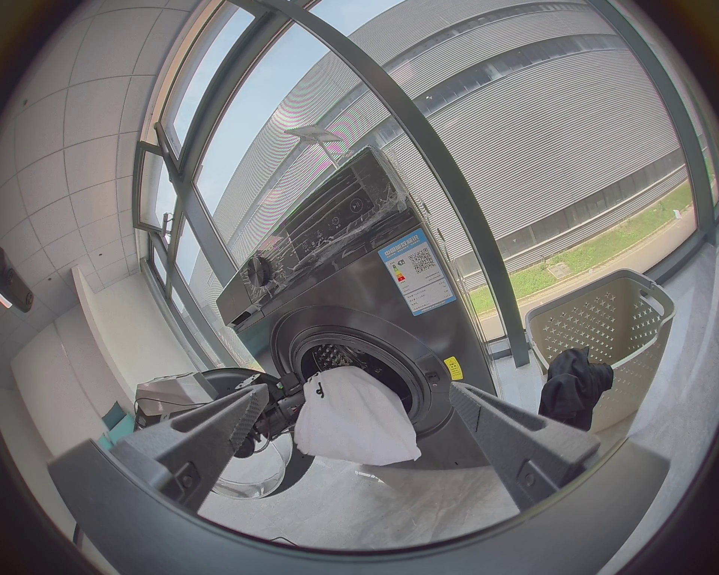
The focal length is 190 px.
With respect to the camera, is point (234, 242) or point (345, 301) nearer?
point (345, 301)

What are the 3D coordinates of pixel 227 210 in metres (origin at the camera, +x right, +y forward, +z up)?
(-0.947, 1.197, 0.555)

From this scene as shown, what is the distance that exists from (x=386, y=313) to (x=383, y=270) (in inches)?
2.86

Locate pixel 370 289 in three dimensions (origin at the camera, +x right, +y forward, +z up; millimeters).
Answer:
(19, 294, -5)

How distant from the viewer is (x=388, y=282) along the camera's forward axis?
278 millimetres

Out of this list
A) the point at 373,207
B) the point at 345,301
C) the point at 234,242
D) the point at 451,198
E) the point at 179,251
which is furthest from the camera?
the point at 179,251

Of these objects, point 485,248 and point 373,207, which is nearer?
point 373,207

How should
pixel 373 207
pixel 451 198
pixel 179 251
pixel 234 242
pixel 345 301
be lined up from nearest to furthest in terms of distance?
1. pixel 373 207
2. pixel 345 301
3. pixel 451 198
4. pixel 234 242
5. pixel 179 251

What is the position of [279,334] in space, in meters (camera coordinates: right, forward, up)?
(-0.183, 0.429, -0.113)

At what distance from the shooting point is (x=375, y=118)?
584 mm

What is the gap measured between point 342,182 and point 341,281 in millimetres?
148

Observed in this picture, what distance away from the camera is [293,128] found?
76.0 cm

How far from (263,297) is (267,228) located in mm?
877

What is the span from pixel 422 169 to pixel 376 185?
0.500 metres

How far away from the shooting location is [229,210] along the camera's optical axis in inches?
46.76

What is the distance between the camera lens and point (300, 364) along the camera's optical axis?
458 millimetres

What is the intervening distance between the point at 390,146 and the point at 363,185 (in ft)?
1.791

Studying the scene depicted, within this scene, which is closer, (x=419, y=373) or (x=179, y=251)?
(x=419, y=373)

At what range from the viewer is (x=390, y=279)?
0.904 ft

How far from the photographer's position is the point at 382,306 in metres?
0.298

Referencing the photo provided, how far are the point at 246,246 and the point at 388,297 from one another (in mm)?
1292

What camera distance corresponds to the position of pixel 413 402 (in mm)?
373

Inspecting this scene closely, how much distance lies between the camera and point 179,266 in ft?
7.340
